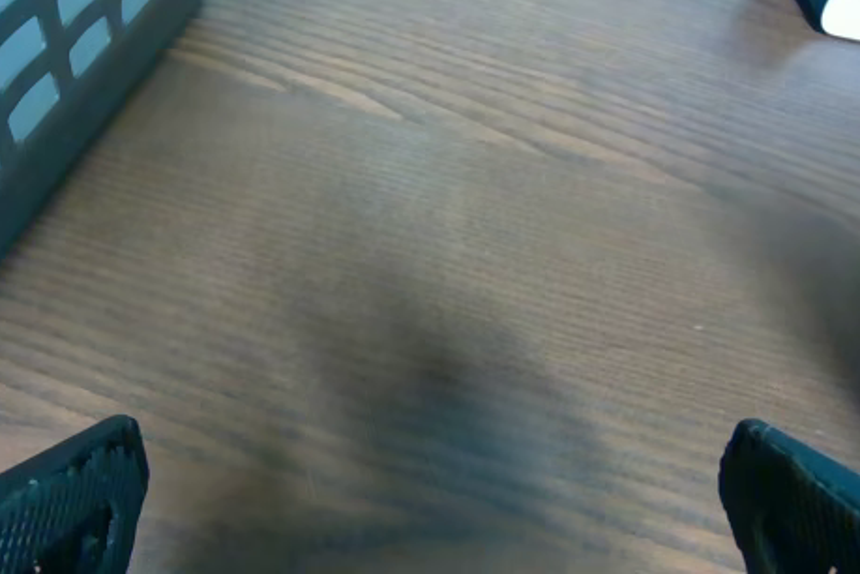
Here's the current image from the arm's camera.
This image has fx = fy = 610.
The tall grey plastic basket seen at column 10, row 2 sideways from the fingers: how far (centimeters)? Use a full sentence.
The TCP must translate sideways to align with the tall grey plastic basket seen at column 10, row 2, by 12 centimeters left.
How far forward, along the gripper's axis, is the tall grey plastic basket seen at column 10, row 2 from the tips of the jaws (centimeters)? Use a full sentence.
The along-axis distance from the fingertips to the tall grey plastic basket seen at column 10, row 2 works out to 11 centimeters.
